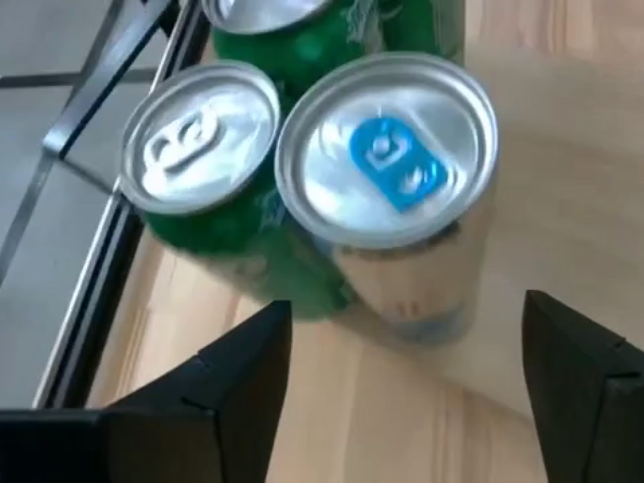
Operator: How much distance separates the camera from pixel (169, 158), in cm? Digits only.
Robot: 13.2
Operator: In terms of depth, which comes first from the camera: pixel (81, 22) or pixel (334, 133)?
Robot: pixel (334, 133)
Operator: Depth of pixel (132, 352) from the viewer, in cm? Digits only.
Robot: 30.9
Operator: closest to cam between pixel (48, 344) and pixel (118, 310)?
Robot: pixel (118, 310)
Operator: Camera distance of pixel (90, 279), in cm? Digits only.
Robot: 32.3
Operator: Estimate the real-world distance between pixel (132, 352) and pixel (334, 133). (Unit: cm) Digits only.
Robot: 26.5
